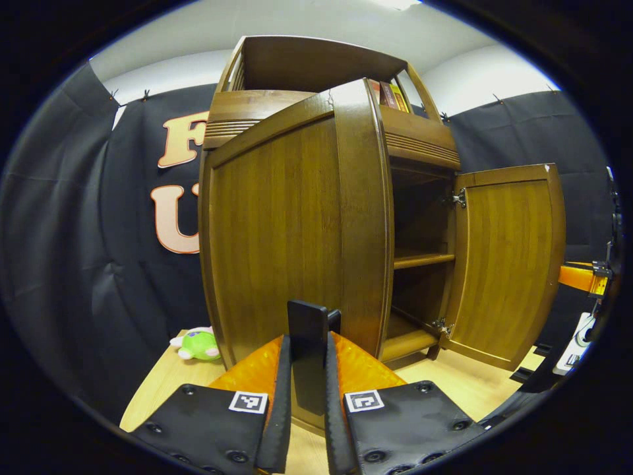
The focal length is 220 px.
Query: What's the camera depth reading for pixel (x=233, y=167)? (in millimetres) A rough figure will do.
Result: 239 mm
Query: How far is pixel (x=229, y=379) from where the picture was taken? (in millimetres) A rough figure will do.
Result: 71 mm
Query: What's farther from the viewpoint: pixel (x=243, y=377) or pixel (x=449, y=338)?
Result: Pixel (x=449, y=338)
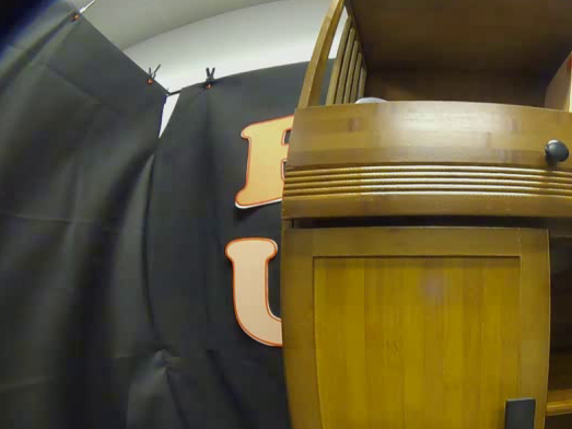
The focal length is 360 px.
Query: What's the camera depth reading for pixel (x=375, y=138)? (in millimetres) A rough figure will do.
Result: 370 mm
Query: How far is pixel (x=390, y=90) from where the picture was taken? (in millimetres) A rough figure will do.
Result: 885 mm
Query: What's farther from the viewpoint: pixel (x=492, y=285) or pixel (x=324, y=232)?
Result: Pixel (x=324, y=232)
